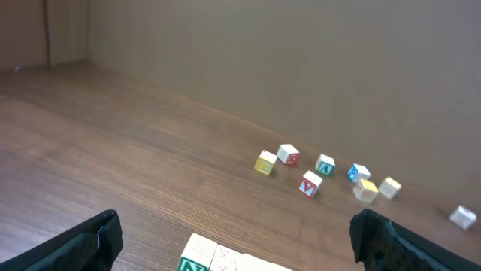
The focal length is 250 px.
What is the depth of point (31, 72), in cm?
50.5
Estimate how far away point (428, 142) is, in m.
0.565
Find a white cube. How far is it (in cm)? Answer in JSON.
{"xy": [463, 217], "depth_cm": 50.1}
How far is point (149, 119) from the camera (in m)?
0.491
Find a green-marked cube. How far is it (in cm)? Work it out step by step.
Pixel: (325, 164)
Opposite edges: (316, 161), (333, 168)
Size in the image = √((333 - 316)² + (168 - 161)²) = 18 px
Actual size ≈ 3.8 cm
Distance = focal length × actual size / size in the image = 250 × 3.8 / 18 = 52.8 cm
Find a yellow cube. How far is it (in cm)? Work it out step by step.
Pixel: (266, 160)
Opposite edges: (261, 172), (269, 153)
Size in the image = √((269 - 261)² + (172 - 153)²) = 21 px
Actual size ≈ 3.7 cm
Distance = focal length × actual size / size in the image = 250 × 3.7 / 21 = 44.0 cm
